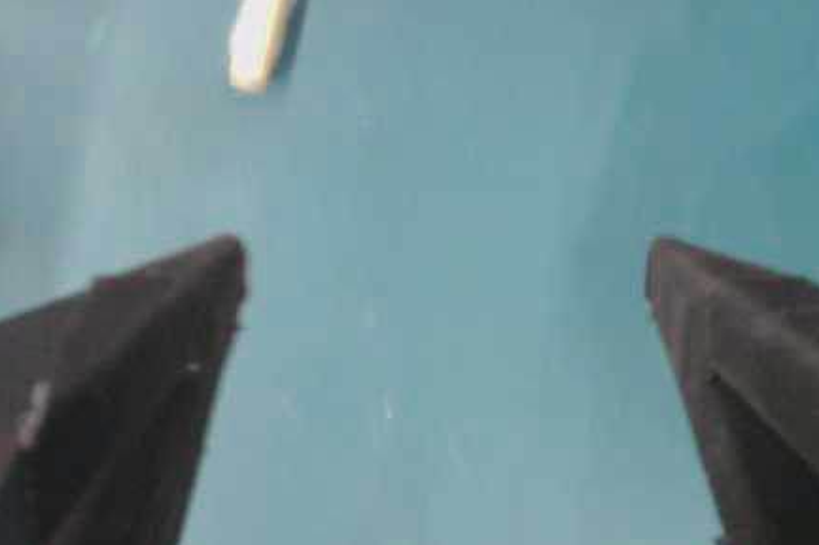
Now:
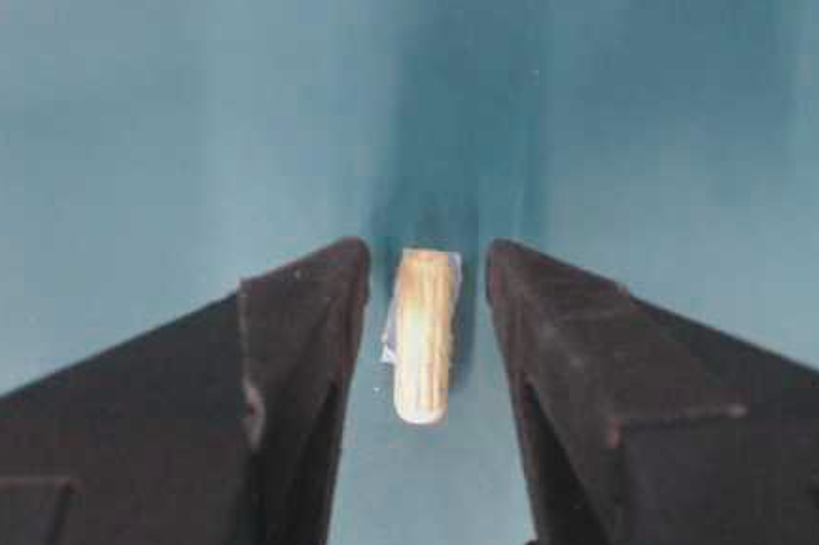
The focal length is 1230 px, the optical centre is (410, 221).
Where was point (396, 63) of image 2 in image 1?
out of view
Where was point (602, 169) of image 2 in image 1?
out of view
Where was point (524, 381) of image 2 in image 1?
on the gripper
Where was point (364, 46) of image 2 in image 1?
out of view
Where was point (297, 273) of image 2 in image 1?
on the gripper
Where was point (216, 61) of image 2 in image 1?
out of view
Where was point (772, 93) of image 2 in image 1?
out of view
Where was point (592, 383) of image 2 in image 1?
on the gripper
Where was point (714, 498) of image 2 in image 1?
on the gripper
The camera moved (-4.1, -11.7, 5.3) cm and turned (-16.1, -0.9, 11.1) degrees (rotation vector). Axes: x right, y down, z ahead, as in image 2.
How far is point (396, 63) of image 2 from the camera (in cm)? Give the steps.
Match in image 1: out of view, so can't triangulate
Estimated depth: about 17.9 cm
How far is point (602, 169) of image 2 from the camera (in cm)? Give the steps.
Match in image 1: out of view, so can't triangulate
Estimated depth: about 18.3 cm
